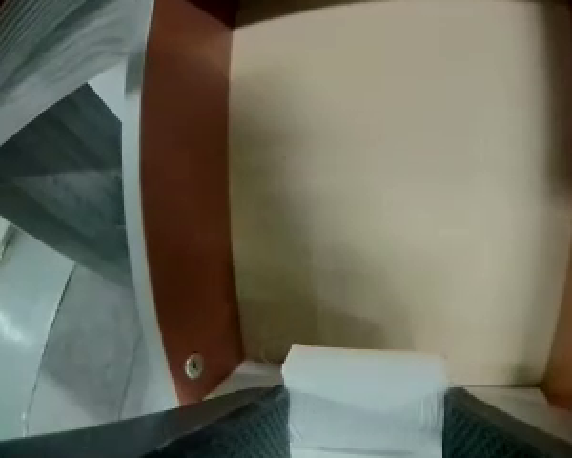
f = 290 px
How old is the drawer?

The photo can't show how old the drawer is.

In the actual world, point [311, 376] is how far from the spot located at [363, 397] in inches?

0.8

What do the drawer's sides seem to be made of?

Reddish-brown wood or wood-like board

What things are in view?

An open, empty drawer with reddish-brown sides and a beige bottom, a screw head, grey wood-grain surfaces, a pale floor, and a white piece between dark textured gripper parts.

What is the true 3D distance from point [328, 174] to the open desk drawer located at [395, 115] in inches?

1.8

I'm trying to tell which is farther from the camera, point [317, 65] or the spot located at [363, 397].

point [317, 65]

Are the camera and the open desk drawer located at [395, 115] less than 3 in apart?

Nope

